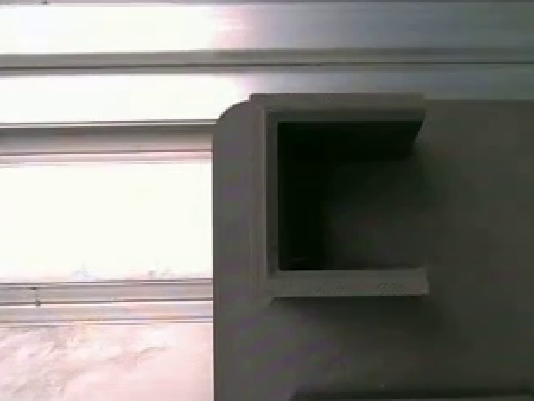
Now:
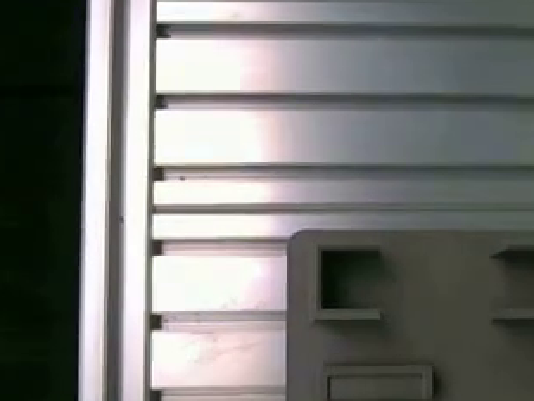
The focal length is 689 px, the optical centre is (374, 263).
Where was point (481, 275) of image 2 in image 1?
out of view
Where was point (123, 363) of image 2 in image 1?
out of view
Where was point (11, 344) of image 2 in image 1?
out of view
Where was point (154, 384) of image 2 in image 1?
out of view
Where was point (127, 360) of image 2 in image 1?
out of view
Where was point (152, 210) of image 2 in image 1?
out of view
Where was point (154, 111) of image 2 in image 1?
out of view
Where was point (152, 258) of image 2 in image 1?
out of view
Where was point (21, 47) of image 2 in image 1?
out of view
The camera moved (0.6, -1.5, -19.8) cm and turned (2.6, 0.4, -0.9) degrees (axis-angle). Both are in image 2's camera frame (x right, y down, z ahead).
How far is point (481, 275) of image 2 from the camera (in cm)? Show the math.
Same point in image 1: out of view, so can't triangulate
Depth by eye ≈ 36.8 cm
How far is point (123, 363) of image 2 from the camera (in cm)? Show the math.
Same point in image 1: out of view, so can't triangulate
Depth by eye ≈ 36.2 cm
